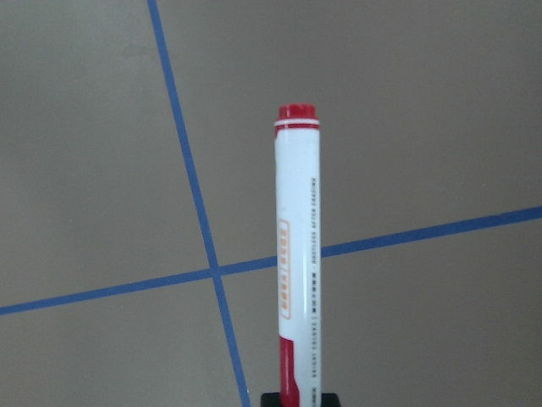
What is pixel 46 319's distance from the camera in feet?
1.59

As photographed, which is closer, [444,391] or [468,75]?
[468,75]

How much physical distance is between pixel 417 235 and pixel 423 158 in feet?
0.23

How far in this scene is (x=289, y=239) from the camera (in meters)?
0.12

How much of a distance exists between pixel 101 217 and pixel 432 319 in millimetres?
364

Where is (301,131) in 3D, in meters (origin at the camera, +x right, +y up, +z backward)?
(0.009, 0.022, -0.121)

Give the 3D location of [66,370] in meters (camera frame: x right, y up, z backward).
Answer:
(-0.251, -0.202, -0.481)

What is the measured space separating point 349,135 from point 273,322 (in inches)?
7.86

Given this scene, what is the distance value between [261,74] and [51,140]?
0.27 m

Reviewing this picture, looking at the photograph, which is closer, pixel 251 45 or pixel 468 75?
pixel 468 75

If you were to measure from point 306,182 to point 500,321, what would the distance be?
1.002 ft

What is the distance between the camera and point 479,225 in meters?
0.34

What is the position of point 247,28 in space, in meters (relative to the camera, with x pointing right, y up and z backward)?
(-0.023, 0.173, -0.386)

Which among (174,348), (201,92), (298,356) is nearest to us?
(298,356)

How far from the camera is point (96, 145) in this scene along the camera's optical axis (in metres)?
0.45

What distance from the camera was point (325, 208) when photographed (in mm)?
375

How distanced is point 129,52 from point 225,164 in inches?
6.47

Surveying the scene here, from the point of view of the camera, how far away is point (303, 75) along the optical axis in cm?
37.3

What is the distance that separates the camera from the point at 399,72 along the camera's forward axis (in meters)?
0.35

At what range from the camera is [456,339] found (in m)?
0.35

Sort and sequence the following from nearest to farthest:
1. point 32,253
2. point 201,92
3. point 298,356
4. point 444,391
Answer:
point 298,356, point 444,391, point 201,92, point 32,253

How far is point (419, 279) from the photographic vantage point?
355mm

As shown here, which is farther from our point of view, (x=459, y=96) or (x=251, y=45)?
(x=251, y=45)
